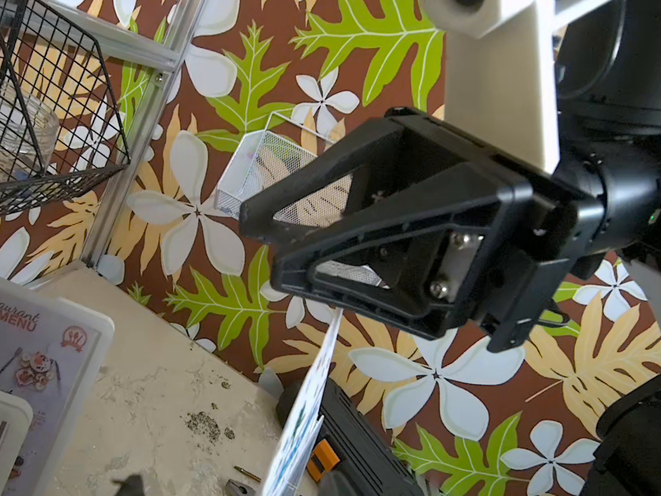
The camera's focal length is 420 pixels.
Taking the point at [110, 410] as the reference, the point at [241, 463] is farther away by 0.079 m.
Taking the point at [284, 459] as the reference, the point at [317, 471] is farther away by 0.558 m.
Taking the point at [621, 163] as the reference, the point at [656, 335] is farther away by 0.518 m.
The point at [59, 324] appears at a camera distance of 0.313 m.
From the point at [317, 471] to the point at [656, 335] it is 0.542 m.
